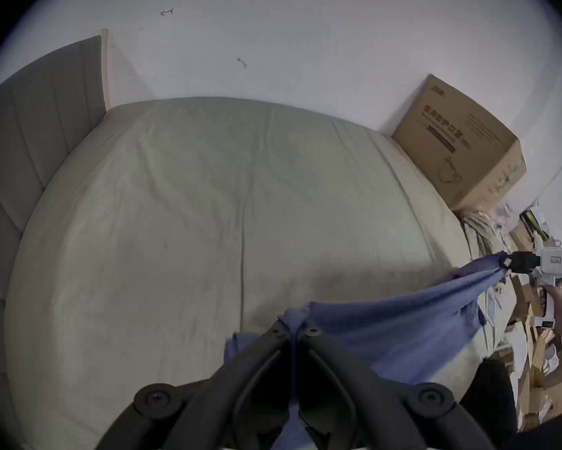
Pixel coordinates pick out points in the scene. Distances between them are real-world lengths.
The point at (233, 125) and the point at (409, 242) sit about 0.594 m from each other.
Seen from the camera, the point at (233, 125) lies at a depth of 0.543 m.
Measured from the camera, the point at (181, 129) is 0.479 m away.
